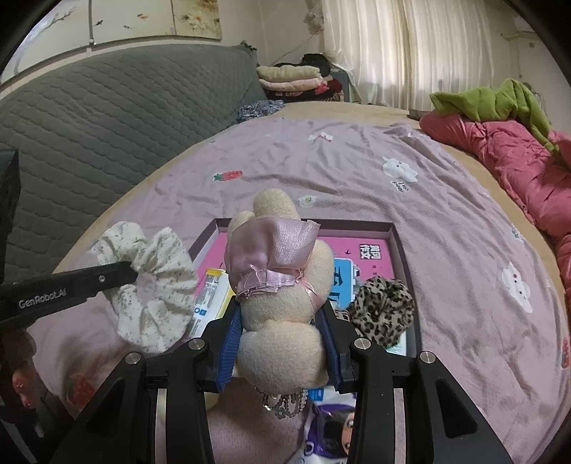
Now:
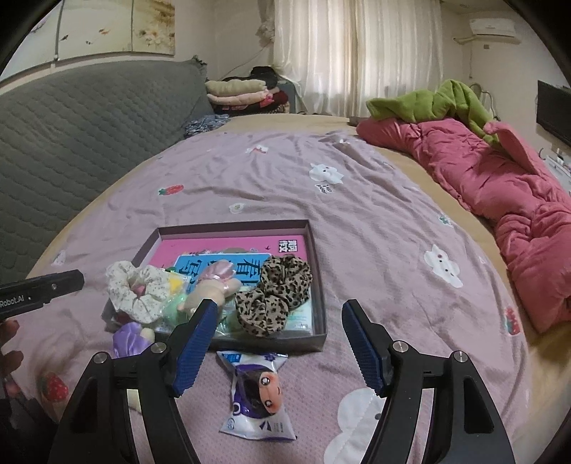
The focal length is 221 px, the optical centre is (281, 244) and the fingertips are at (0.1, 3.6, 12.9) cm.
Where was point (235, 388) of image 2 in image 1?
[311, 426]
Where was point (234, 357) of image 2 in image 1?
[316, 393]
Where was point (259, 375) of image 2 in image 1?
[345, 417]
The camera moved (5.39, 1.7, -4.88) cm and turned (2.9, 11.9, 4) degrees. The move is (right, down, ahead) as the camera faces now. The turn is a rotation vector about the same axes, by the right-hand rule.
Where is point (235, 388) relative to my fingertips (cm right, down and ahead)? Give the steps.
Match in image 1: (311, 426)
Lens distortion: too large to triangulate
Depth ≈ 18.5 cm
Right of the camera ≈ -4.6 cm
Down from the camera ≈ 14.5 cm
From the fingertips = (right, down, depth) - fingertips = (-4.6, 14.5, 18.5) - (0.1, 3.6, 12.9) = (-4.7, 10.9, 5.6) cm
Would the fingertips close on that exact spot? no
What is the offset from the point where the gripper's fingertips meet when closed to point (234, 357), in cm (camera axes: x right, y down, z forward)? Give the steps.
Match in image 1: (316, 393)
Lens distortion: too large to triangulate
Depth ≈ 20.2 cm
Right of the camera ≈ -4.9 cm
Down from the camera ≈ 11.5 cm
From the fingertips = (right, down, depth) - fingertips = (-4.9, 11.5, 20.2) - (0.1, 3.6, 12.9) = (-5.0, 7.9, 7.3) cm
Would the fingertips close on that exact spot? no
